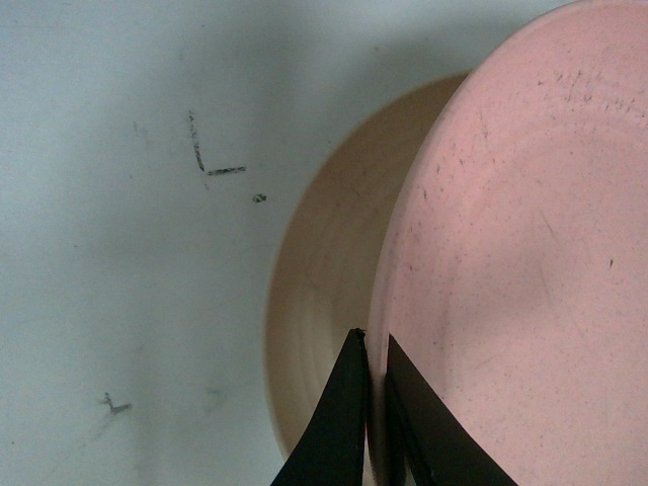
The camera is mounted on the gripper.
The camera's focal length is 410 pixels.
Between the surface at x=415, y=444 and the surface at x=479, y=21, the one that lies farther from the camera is the surface at x=479, y=21.
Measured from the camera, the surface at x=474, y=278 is thirteen centimetres away.
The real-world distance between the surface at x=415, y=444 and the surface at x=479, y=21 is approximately twenty-one centimetres.
